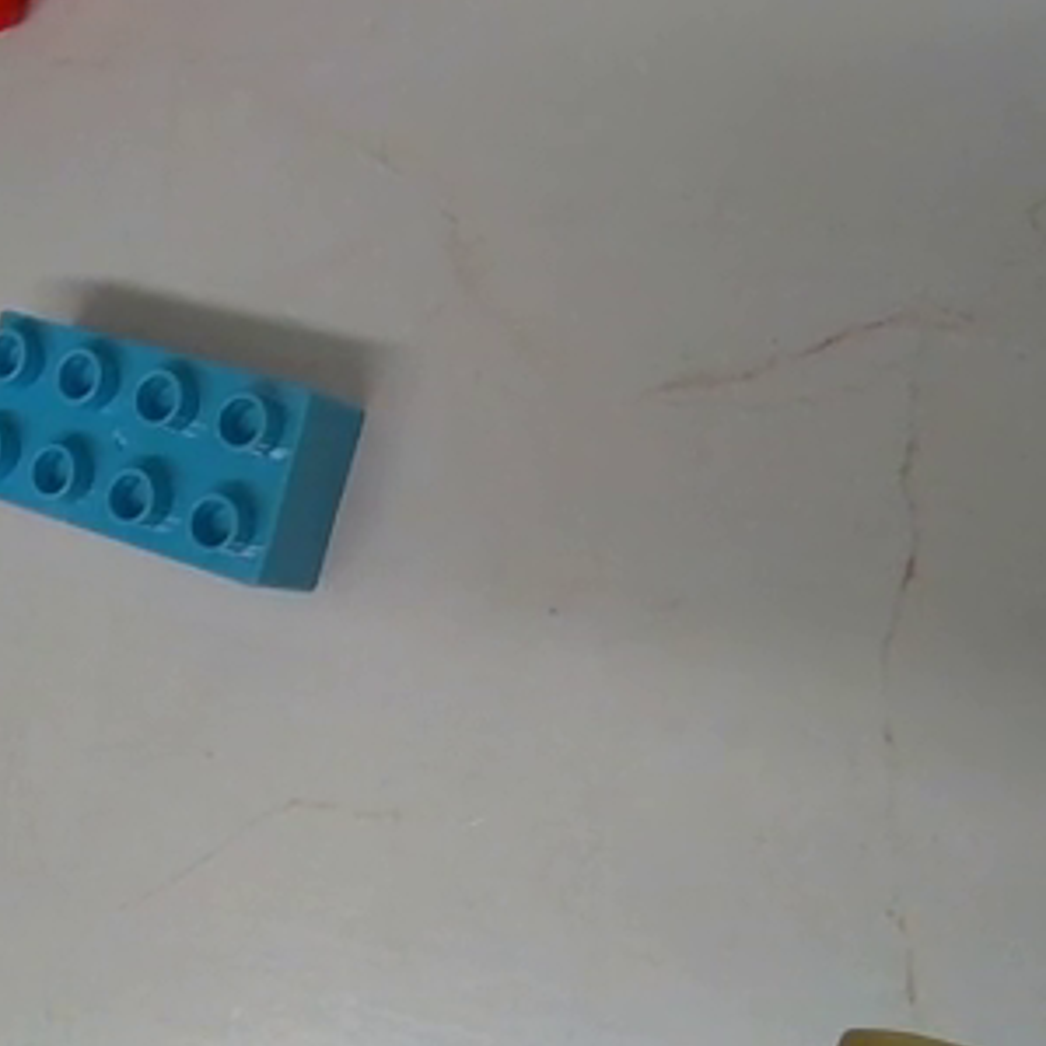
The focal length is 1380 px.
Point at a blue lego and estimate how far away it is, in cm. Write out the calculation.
Position in the image: (159, 446)
Endpoints: (129, 544), (182, 355)
Size in pixels = √((182 − 129)² + (544 − 355)²) = 196 px
Actual size ≈ 3.1 cm
Depth = focal length × actual size ÷ size in pixels = 1380 × 3.1 ÷ 196 = 21.8 cm
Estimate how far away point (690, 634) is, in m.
0.202
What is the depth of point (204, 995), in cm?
23.3
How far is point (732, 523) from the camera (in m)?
0.200
